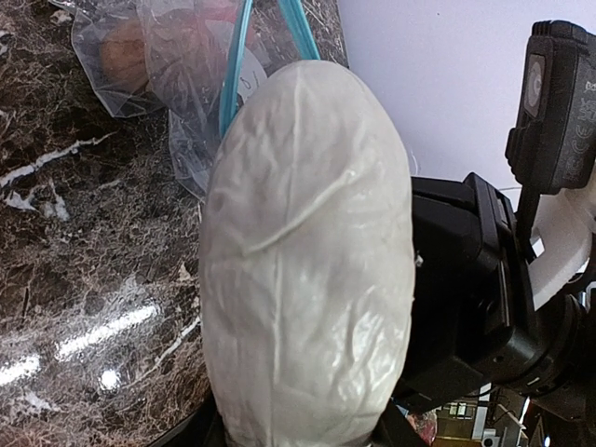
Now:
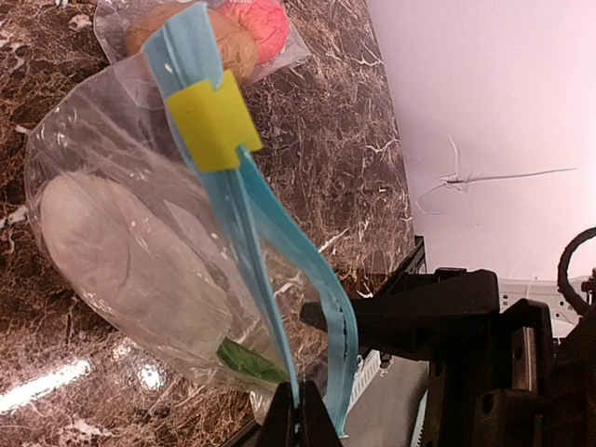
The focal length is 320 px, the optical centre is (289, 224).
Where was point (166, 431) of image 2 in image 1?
[113, 412]
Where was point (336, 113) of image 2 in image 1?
hidden
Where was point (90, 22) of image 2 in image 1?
[70, 19]
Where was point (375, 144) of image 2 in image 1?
hidden
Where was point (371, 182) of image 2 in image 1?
hidden
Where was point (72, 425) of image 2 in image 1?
[23, 396]
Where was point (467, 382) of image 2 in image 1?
moved
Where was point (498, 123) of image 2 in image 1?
[460, 140]
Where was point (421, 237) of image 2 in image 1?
hidden
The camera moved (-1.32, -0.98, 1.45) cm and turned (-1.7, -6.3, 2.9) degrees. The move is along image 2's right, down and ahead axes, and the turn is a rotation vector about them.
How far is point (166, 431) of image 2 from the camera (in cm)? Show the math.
Match in image 1: (113, 412)
Lens distortion: too large to triangulate
Depth by eye ≈ 18.2 cm
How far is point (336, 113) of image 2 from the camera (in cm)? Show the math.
Match in image 1: hidden, so can't triangulate
Depth by eye ≈ 40.9 cm
